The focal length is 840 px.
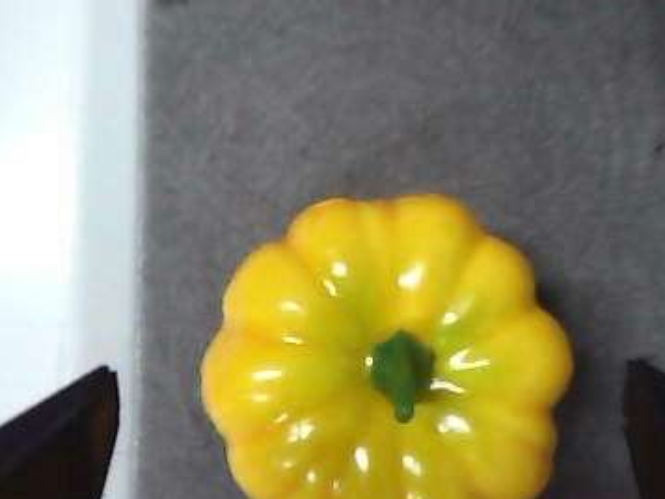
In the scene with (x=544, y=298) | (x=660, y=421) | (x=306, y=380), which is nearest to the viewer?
(x=660, y=421)

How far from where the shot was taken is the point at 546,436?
0.580 ft

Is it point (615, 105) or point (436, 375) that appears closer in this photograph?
point (436, 375)

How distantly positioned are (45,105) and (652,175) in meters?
0.169

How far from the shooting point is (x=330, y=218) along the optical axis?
18.5 cm

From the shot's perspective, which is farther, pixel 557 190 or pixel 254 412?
pixel 557 190

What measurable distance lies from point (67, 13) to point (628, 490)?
0.657ft

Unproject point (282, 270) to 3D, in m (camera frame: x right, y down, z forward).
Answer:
(-0.011, 0.005, 0.182)

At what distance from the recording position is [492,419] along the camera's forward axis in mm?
173

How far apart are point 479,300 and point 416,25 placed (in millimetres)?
95

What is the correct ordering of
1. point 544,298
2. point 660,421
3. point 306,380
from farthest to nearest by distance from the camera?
point 544,298 → point 306,380 → point 660,421

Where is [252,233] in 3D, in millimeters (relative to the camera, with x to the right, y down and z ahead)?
(-22, -4, 230)

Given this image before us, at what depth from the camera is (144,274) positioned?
0.230 meters

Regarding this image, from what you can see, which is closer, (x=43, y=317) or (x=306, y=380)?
(x=306, y=380)

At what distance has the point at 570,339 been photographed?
0.222 meters

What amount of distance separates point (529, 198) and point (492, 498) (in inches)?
3.39

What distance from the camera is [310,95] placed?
233 millimetres

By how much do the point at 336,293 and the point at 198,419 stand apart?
0.069m

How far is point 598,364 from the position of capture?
0.726ft

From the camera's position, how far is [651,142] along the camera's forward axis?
0.227m

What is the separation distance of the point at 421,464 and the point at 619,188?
10.1 cm

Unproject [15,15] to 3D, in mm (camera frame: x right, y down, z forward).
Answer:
(-90, -67, 240)

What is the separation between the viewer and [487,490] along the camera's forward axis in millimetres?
173
